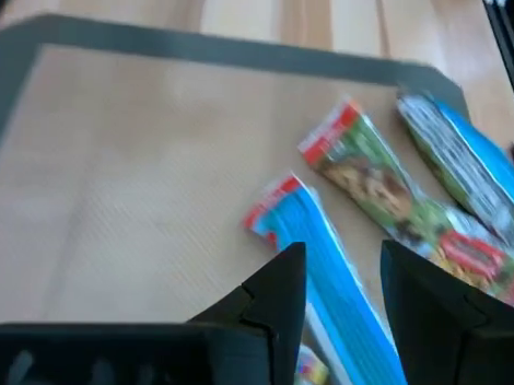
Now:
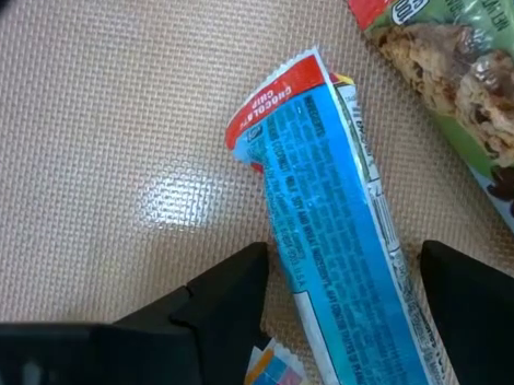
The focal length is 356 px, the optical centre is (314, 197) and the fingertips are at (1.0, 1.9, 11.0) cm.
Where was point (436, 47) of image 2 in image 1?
[353, 168]
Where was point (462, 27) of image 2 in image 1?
[363, 158]
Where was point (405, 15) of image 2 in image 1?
[336, 157]
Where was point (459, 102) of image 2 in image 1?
[370, 191]
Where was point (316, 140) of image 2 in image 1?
[303, 213]
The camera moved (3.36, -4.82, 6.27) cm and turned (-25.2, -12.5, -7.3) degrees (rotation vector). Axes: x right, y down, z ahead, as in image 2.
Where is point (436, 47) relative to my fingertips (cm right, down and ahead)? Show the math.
Match in image 1: (353, 168)
Lens distortion: small
Without the rotation = (353, 168) rotated by (25.2, 12.5, 7.3) degrees = (464, -2)
Parallax in y = -2 − 47 = -49 px
Pixels from centre = -2 − 197 = -199 px
Depth = (focal length × move down − pixels from centre × move ahead) ÷ parallax = (356 × (-4.82) − (-199) × 6.27) ÷ (-49) = (-1715.92 − (-1247.73)) ÷ (-49) = -468.19 ÷ (-49) = 9.6 cm
Right of the camera = (x − centre x) × depth ÷ focal length = (436 − 314) × 9.6 ÷ 356 = 3.3 cm
Down from the camera = (y − centre y) × depth ÷ focal length = (47 − 197) × 9.6 ÷ 356 = -4.0 cm
Offset = (right, down, depth) − fingertips = (3.3, -4.0, 9.6) − (1.0, 1.9, 11.0) = (2.3, -5.9, -1.4) cm
Between the fingers? no
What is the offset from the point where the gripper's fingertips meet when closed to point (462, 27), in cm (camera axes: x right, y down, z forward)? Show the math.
Match in image 1: (363, 158)
Lens distortion: small
Without the rotation = (363, 158) rotated by (25.2, 12.5, 7.3) degrees = (480, -15)
Parallax in y = -15 − 27 = -42 px
Pixels from centre = -15 − 197 = -212 px
Depth = (focal length × move down − pixels from centre × move ahead) ÷ parallax = (356 × (-4.82) − (-212) × 6.27) ÷ (-42) = (-1715.92 − (-1329.24)) ÷ (-42) = -386.68 ÷ (-42) = 9.2 cm
Right of the camera = (x − centre x) × depth ÷ focal length = (462 − 314) × 9.2 ÷ 356 = 3.8 cm
Down from the camera = (y − centre y) × depth ÷ focal length = (27 − 197) × 9.2 ÷ 356 = -4.4 cm
Offset = (right, down, depth) − fingertips = (3.8, -4.4, 9.2) − (1.0, 1.9, 11.0) = (2.8, -6.3, -1.8) cm
Between the fingers? no
